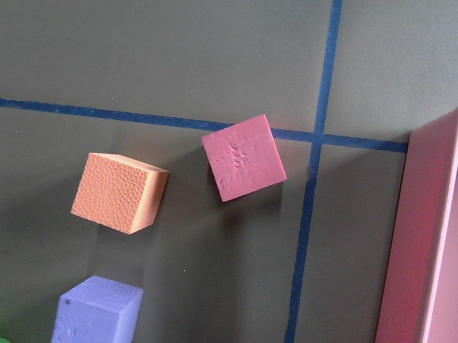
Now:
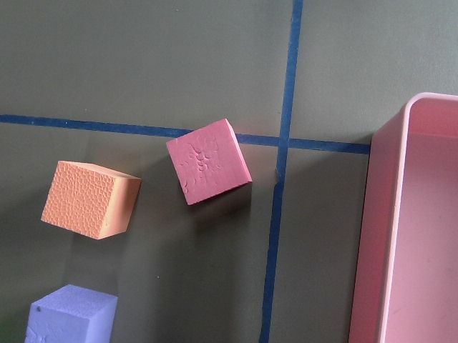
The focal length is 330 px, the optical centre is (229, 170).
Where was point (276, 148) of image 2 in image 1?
[310, 144]
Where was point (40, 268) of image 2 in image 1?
[64, 258]
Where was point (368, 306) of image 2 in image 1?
[405, 309]
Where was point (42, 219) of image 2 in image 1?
[72, 211]
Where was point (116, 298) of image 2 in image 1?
[141, 291]
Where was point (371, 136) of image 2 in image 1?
[409, 134]
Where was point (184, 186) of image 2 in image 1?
[219, 182]
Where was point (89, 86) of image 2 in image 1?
[116, 73]
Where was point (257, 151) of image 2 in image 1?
[290, 146]
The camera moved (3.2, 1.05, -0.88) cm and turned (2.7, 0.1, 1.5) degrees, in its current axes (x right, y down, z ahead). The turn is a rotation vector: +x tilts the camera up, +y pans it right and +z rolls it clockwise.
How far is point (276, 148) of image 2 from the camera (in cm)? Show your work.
Same point in image 1: (310, 144)
Lens distortion: small
Corrected for the turn = (310, 144) rotated by (-2.7, -0.1, -1.5) degrees = (309, 158)
Parallax in x = 309 - 276 = 33 px
Pixels from centre = 309 - 229 = 80 px
Depth = (focal length × move right - pixels from centre × move ahead) / parallax = (330 × 3.2 - 80 × (-0.88)) / 33 = (1056 - (-70.4)) / 33 = 1126.4 / 33 = 34.1 cm
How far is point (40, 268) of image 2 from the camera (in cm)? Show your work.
Same point in image 1: (64, 258)
Lens distortion: small
Corrected for the turn = (64, 258) rotated by (-2.7, -0.1, -1.5) degrees = (64, 279)
Parallax in x = 64 - 40 = 24 px
Pixels from centre = 64 - 229 = -165 px
Depth = (focal length × move right - pixels from centre × move ahead) / parallax = (330 × 3.2 - (-165) × (-0.88)) / 24 = (1056 - 145.2) / 24 = 910.8 / 24 = 37.9 cm
